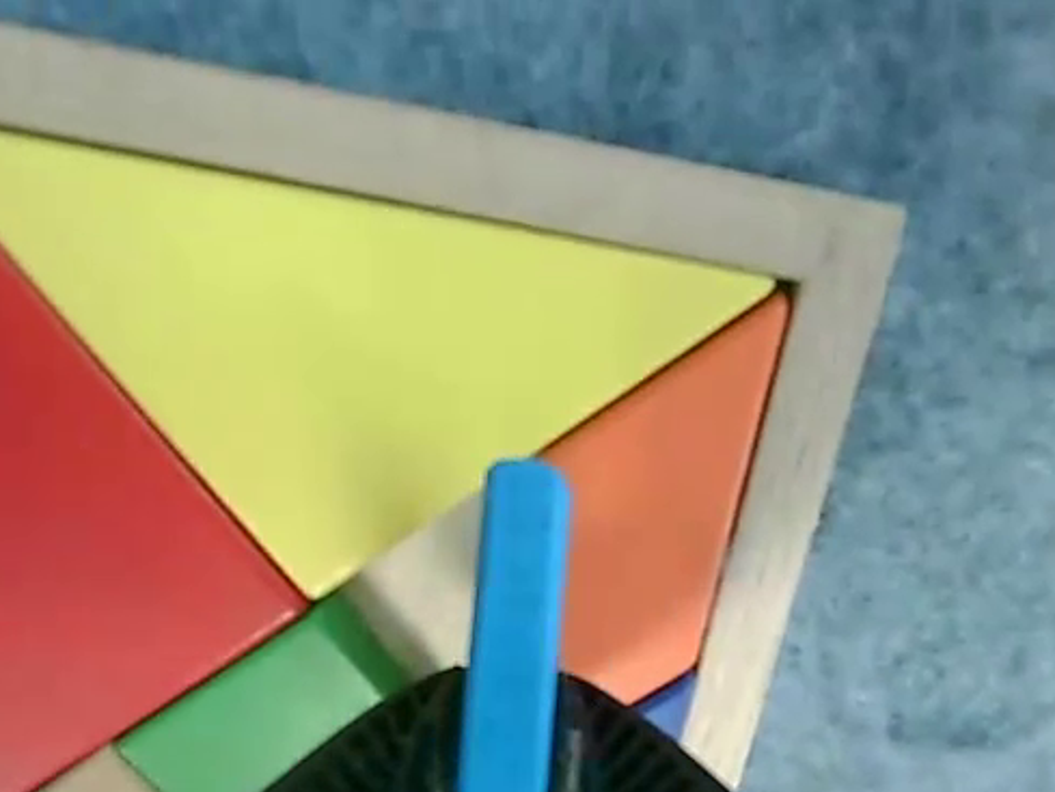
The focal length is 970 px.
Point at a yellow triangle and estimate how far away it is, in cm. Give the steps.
Pixel: (324, 324)
Edge pixels: (270, 557), (340, 192)
Span in pixels = sqrt((340 - 270)^2 + (557 - 192)^2) = 372 px
Physical span: about 4.4 cm
Depth = focal length * physical span / span in pixels = 970 * 4.4 / 372 = 11.5 cm
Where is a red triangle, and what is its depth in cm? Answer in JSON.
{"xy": [33, 540], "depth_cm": 12.0}
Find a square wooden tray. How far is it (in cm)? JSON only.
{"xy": [389, 147], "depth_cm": 10.6}
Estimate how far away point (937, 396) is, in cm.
12.6
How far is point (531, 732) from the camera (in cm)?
10.6
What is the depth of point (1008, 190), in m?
0.117
